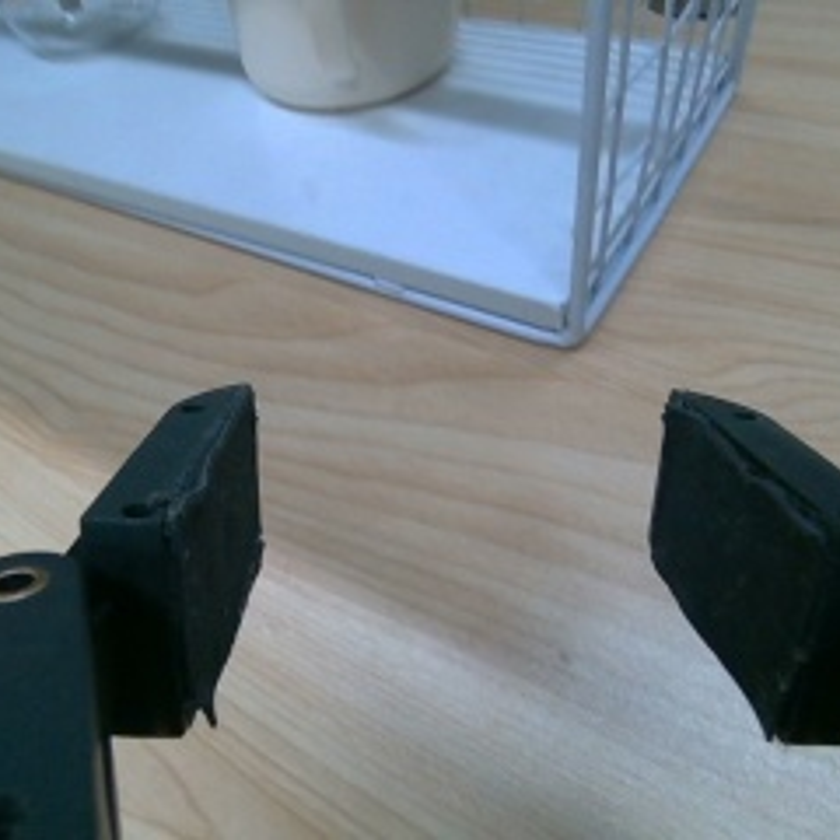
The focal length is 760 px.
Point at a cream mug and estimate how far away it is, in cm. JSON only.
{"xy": [337, 54], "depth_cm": 25.9}
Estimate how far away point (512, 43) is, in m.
0.298
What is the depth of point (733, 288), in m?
0.218
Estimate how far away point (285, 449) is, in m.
0.200
